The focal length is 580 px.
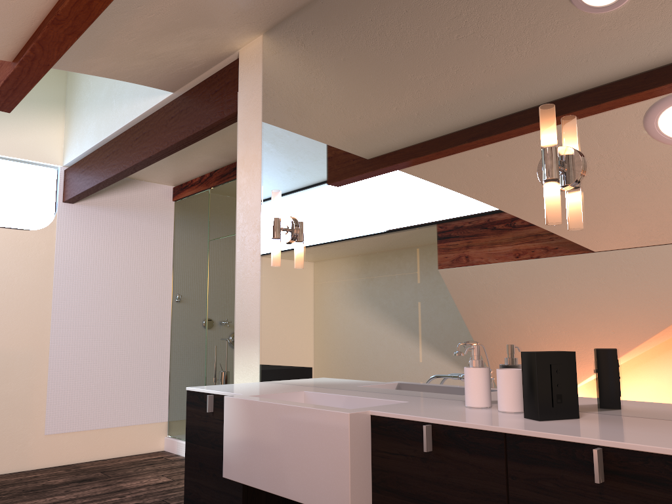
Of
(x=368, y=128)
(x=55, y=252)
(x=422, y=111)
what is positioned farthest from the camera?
(x=55, y=252)

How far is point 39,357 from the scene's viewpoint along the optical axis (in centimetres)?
475

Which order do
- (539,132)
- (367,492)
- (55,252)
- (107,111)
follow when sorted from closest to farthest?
(367,492), (539,132), (107,111), (55,252)

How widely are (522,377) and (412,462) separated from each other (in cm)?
35

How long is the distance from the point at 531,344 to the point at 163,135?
277cm

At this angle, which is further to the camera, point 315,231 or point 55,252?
point 55,252

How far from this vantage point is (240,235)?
2.83m

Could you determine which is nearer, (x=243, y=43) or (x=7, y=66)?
(x=7, y=66)

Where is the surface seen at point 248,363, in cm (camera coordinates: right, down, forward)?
(-41, 41, 270)

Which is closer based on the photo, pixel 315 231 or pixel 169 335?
pixel 315 231

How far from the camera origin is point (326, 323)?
2293 millimetres

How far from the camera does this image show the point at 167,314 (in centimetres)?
552

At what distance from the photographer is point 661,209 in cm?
142

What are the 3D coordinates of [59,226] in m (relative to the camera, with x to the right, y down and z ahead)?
(-2.35, -0.42, 4.95)

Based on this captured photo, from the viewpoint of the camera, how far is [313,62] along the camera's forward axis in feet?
8.28

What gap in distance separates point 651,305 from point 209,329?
4055mm

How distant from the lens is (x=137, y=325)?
5321mm

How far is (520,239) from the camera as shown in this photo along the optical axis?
169 centimetres

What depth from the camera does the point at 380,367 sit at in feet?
6.77

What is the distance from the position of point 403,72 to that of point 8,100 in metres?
1.65

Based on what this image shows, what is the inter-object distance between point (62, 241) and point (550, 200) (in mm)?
4468

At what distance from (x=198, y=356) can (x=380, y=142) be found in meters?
3.47

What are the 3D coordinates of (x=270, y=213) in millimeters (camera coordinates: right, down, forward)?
(-296, -280, 2637)
